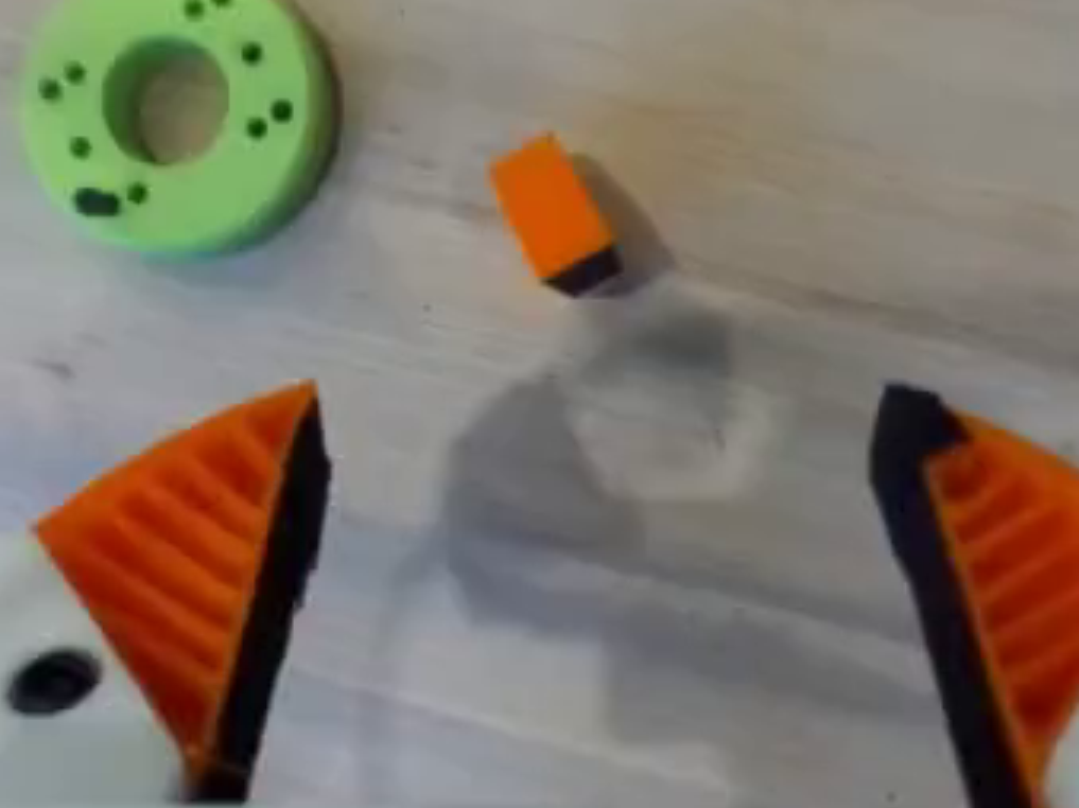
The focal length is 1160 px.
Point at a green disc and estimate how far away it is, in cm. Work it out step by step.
Location: (160, 7)
Endpoints: (20, 104), (335, 104)
Apparent size = 335 - 20 = 315 px
Real size ≈ 9.1 cm
Distance from the camera = focal length × real size / apparent size = 1160 × 9.1 / 315 = 33.5 cm
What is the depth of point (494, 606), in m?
0.350
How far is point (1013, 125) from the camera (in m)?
0.339
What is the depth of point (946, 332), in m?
0.340
